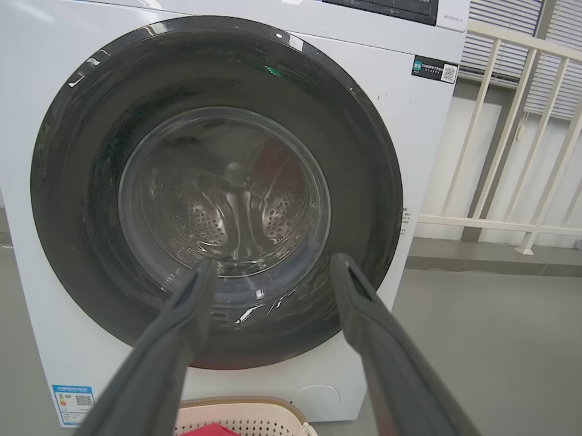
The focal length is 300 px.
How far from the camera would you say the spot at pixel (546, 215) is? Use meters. Around 1.413 m.
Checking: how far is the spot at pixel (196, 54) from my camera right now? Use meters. The camera is 0.312 m from the spot at pixel (196, 54).
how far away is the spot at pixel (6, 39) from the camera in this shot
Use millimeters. About 295 mm from the camera.
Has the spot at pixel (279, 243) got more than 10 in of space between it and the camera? Yes.
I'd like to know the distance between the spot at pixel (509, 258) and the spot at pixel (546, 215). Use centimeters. 27.9 cm or so.
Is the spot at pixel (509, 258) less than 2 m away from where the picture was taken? Yes.
